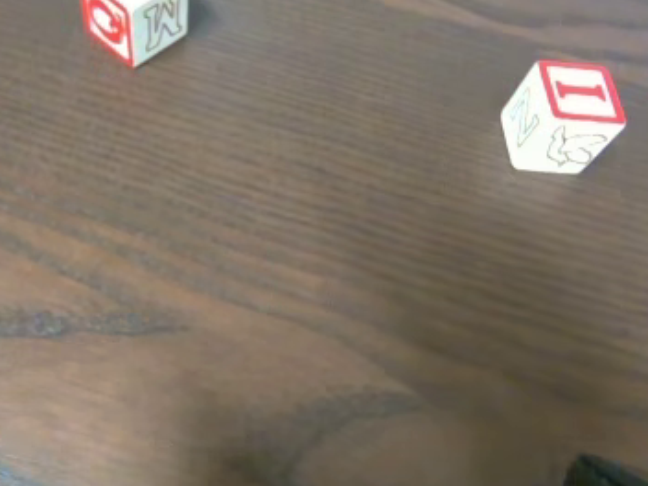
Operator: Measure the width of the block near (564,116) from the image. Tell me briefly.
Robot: I'd say 45 mm.
